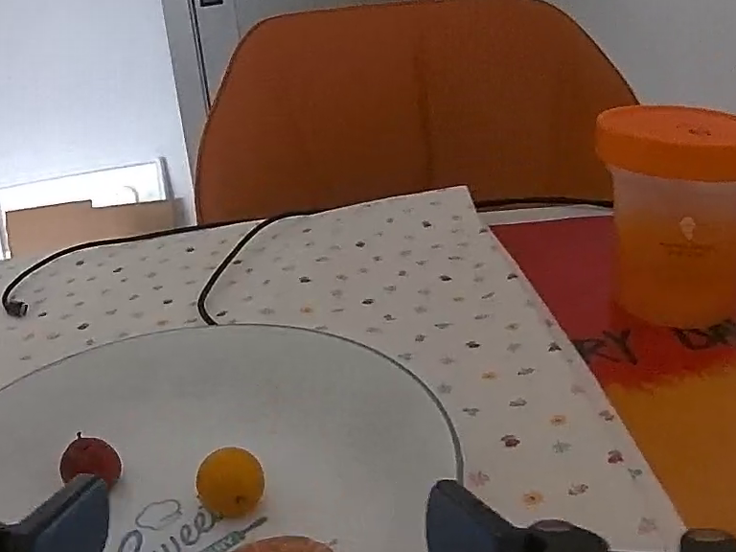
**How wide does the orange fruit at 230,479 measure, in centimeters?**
Approx. 2.5 cm

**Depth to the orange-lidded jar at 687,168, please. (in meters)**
Approx. 0.303 m

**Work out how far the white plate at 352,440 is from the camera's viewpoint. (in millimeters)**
Approx. 277 mm

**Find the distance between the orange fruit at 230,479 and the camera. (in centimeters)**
Approx. 25.9 cm

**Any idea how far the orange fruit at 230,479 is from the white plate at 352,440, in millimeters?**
Approx. 51 mm

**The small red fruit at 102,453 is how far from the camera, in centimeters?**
Approx. 28.5 cm

